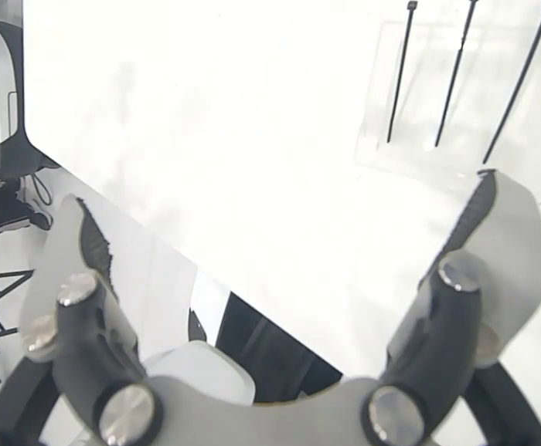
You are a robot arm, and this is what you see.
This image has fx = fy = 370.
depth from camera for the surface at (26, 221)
228.9 centimetres

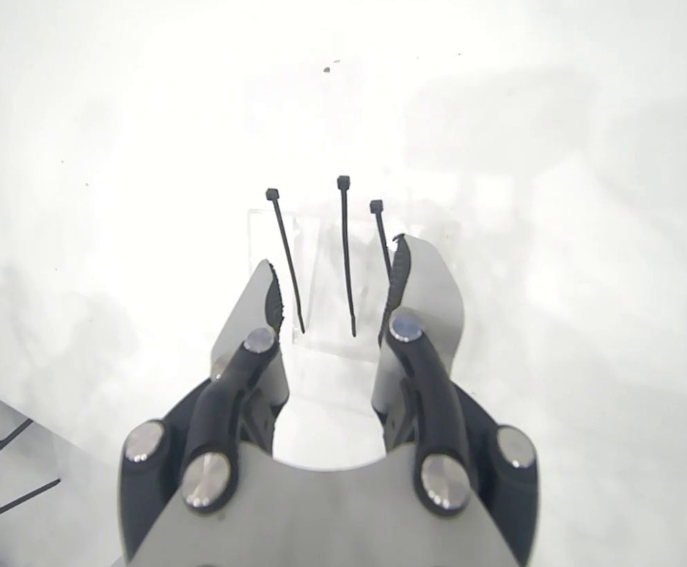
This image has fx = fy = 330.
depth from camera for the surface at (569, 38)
11.9 centimetres

